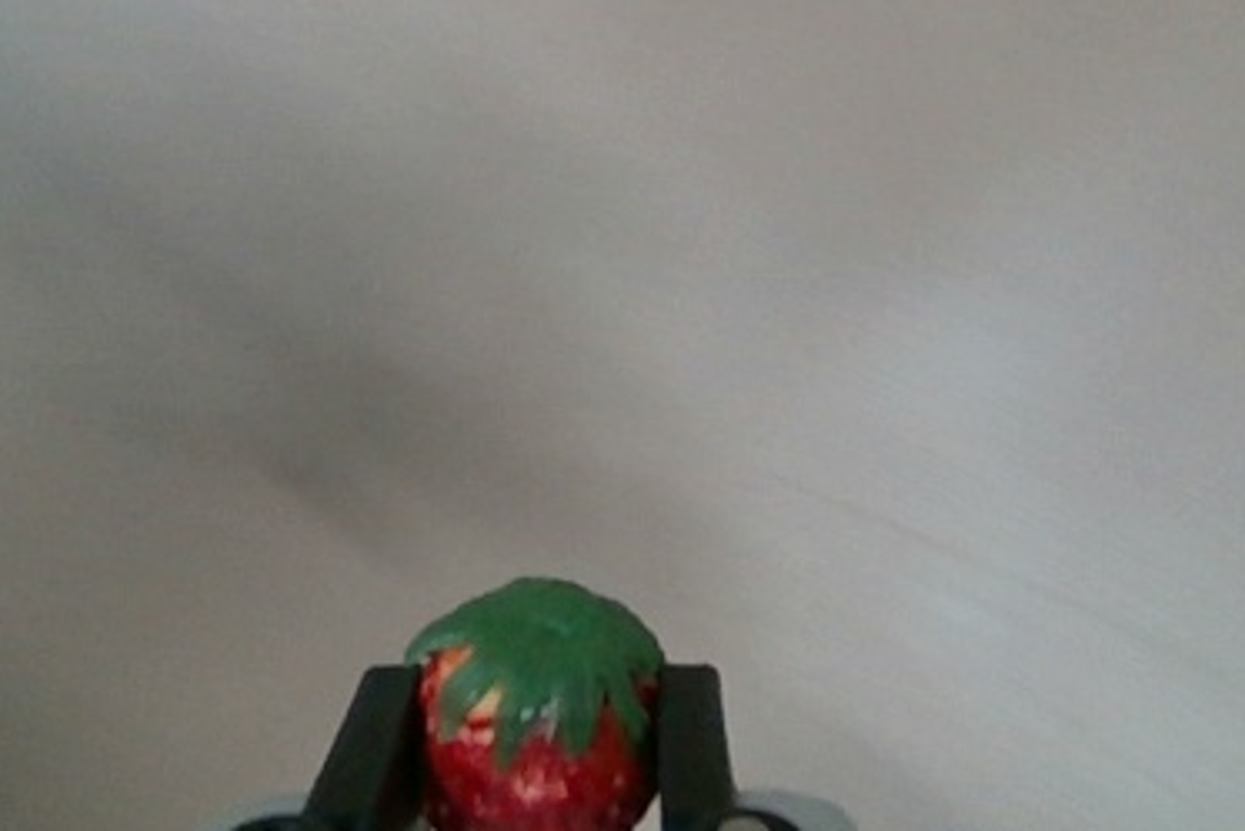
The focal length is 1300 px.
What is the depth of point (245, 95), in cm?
25.5
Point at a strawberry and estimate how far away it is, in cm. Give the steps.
Pixel: (539, 679)
Endpoints: (427, 721), (650, 737)
Span in pixels = √((650 − 427)² + (737 − 721)²) = 224 px
Physical span ≈ 2.4 cm
Distance = focal length × physical span ÷ span in pixels = 1300 × 2.4 ÷ 224 = 13.9 cm
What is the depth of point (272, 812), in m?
0.124
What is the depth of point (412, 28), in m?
0.255
